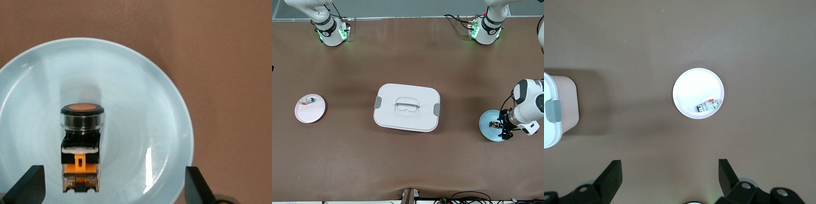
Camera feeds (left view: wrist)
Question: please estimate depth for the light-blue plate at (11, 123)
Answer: 20.8 cm

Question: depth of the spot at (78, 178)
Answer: 19.0 cm

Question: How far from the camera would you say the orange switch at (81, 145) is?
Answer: 18.2 cm

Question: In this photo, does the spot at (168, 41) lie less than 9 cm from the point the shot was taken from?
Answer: no

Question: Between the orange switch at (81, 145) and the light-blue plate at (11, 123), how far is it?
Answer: 7.4 cm

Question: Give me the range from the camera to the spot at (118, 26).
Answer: 20.0 cm

